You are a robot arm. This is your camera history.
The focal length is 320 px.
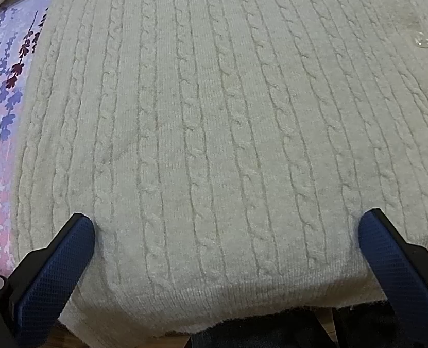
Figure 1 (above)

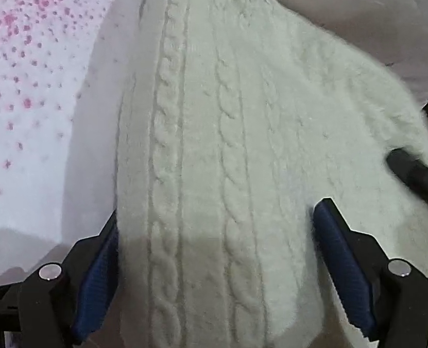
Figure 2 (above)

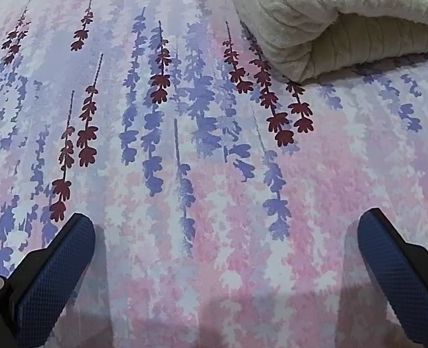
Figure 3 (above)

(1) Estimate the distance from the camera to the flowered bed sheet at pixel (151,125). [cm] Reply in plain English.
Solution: The distance between the lens and the flowered bed sheet at pixel (151,125) is 13.2 centimetres.
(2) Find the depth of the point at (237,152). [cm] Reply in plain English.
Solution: The point at (237,152) lies at roughly 12.3 centimetres from the camera.
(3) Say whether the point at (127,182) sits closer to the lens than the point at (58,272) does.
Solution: Nope.
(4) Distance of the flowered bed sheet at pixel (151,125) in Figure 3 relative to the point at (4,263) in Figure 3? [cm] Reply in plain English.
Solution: In the real scene, the point at (4,263) in Figure 3 and the flowered bed sheet at pixel (151,125) in Figure 3 are separated by 9.0 centimetres, point to point.
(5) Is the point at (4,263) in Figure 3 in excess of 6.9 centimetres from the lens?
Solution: Yep.
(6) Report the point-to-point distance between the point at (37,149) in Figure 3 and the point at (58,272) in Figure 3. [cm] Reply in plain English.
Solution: The segment joining the point at (37,149) in Figure 3 and the point at (58,272) in Figure 3 has a length of 7.2 centimetres.
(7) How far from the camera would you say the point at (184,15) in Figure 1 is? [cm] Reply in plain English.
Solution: The depth of the point at (184,15) in Figure 1 is 15.1 centimetres.
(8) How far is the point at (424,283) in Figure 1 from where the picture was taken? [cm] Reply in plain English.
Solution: Along the camera's viewing axis, the point at (424,283) in Figure 1 is 6.5 centimetres out.
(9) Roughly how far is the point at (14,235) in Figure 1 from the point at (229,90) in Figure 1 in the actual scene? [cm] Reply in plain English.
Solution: A string stretched from the point at (14,235) in Figure 1 to the point at (229,90) in Figure 1 would measure 11.3 centimetres.
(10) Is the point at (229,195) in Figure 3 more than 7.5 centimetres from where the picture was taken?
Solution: Yep.
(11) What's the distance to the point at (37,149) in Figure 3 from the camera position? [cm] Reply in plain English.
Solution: The point at (37,149) in Figure 3 is at a depth of 13.4 centimetres.
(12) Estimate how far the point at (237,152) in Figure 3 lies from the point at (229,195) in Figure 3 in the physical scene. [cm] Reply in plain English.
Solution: Measured in 3D, the distance from the point at (229,195) in Figure 3 to the point at (237,152) in Figure 3 is 1.9 centimetres.
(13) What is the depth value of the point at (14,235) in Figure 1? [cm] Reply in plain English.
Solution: The estimated depth of the point at (14,235) in Figure 1 from the camera is 11.4 centimetres.
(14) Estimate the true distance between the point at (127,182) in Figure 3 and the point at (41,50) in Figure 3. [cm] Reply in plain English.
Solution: The point at (127,182) in Figure 3 and the point at (41,50) in Figure 3 sit about 11.2 centimetres from each other.
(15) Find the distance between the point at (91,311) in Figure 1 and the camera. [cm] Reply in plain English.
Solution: Measured from the camera, the point at (91,311) in Figure 1 is 10.9 centimetres away.
